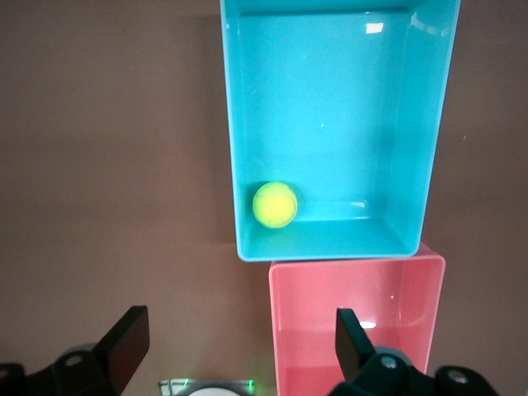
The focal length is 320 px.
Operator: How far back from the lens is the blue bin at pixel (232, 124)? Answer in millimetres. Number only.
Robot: 355
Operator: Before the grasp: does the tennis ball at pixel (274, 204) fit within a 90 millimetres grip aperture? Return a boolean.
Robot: true
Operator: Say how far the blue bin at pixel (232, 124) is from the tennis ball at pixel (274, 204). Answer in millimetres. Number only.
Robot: 135
